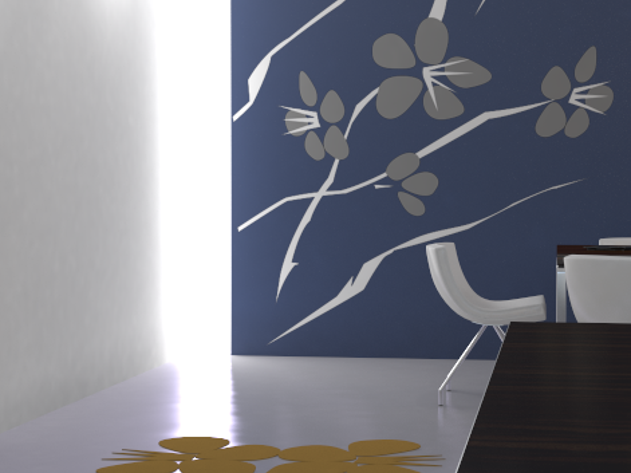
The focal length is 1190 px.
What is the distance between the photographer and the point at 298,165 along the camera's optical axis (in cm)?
778

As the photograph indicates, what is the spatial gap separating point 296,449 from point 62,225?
6.03 feet

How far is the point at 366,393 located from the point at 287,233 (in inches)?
69.4

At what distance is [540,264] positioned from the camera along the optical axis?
7.49 m

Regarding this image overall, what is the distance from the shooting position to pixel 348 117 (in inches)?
303

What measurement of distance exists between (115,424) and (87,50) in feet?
6.51

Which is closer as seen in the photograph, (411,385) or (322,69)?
(411,385)

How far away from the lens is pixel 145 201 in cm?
717

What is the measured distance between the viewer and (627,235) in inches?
290

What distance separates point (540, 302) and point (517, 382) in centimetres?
509

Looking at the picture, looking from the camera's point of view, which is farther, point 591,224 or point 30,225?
point 591,224

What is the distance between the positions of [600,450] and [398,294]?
682 centimetres

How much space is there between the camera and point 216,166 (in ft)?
26.9

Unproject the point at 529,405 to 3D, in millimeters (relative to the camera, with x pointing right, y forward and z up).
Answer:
(194, 1064, -153)

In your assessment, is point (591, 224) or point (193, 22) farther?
point (193, 22)

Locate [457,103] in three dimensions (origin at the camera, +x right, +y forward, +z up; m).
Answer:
(0.91, 7.56, 0.85)

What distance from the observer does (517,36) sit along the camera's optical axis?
7468 mm

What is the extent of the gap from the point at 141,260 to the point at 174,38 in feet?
4.99

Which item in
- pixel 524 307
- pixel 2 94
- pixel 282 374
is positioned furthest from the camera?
pixel 282 374

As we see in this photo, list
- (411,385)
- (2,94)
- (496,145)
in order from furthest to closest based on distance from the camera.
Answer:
1. (496,145)
2. (411,385)
3. (2,94)

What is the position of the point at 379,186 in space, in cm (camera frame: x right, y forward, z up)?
(42, 768, 32)

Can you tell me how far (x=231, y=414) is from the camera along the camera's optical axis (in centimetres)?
576

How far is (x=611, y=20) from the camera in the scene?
7349 millimetres
